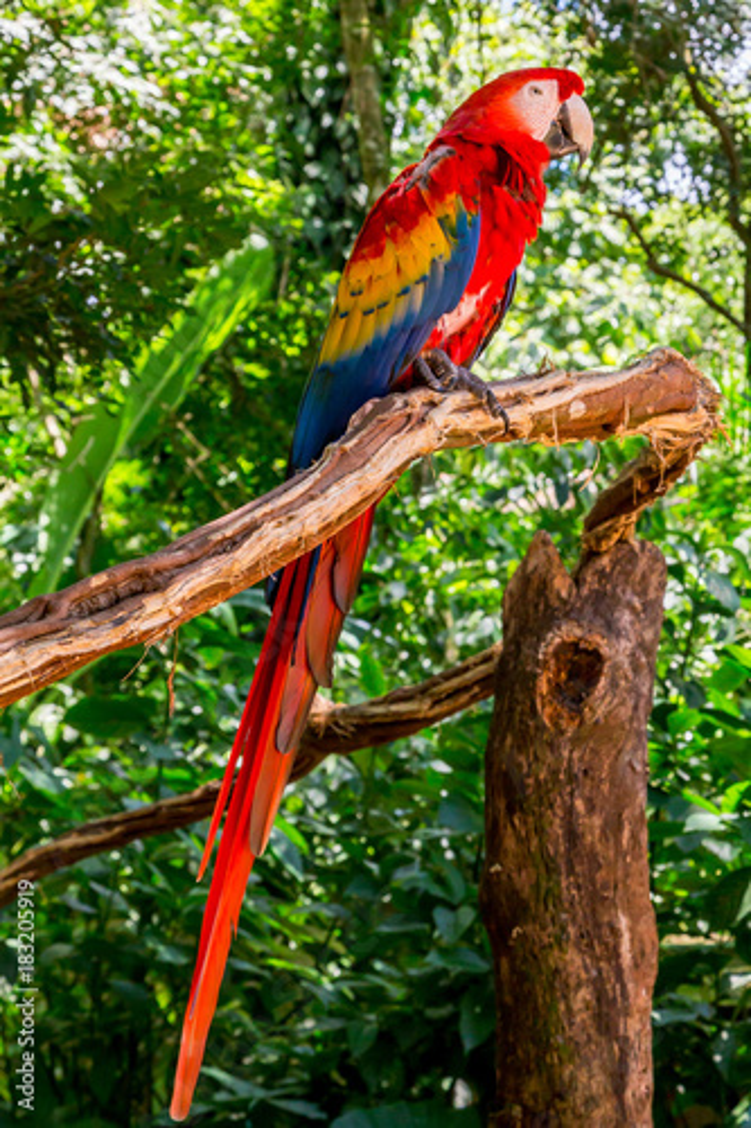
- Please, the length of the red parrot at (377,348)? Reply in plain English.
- It's 2.7ft long.
